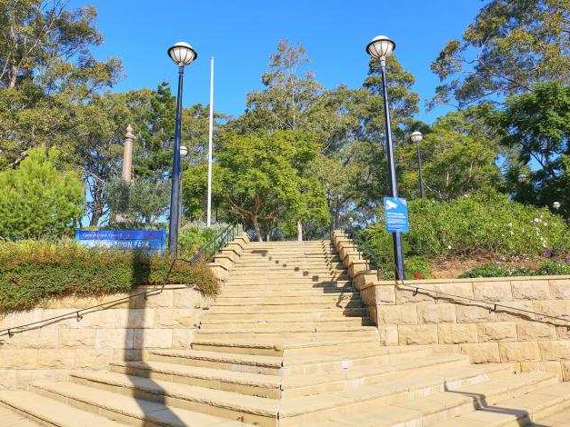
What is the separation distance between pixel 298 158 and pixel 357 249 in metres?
15.1

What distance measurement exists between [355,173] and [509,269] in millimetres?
23083

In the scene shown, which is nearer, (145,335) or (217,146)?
(145,335)

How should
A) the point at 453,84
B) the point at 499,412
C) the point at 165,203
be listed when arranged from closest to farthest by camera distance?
1. the point at 499,412
2. the point at 165,203
3. the point at 453,84

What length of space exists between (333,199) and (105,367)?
1132 inches

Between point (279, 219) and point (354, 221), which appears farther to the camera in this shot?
point (354, 221)

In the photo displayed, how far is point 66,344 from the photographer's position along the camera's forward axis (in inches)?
282

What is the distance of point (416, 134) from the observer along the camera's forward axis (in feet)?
63.7

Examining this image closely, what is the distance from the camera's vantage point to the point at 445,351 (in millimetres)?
7250

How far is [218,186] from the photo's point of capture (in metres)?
24.1

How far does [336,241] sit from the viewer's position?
13.7 metres

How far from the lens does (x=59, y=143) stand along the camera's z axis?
27.7 metres

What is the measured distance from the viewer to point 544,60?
21.8 m

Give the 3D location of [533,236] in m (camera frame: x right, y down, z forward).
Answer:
(7.53, 0.70, 11.14)

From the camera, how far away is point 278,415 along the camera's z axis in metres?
3.97

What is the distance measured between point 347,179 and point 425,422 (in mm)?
26349

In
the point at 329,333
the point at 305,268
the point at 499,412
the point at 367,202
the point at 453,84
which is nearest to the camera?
the point at 499,412

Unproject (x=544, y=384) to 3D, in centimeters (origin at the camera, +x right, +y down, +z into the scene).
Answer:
(460, 304, 651)

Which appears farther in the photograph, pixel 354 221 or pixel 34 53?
pixel 354 221

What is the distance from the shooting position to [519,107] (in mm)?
15960

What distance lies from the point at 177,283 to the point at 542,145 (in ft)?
52.3

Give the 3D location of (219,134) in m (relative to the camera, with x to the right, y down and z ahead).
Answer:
(-6.68, -8.04, 37.65)

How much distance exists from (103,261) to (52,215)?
1101 centimetres
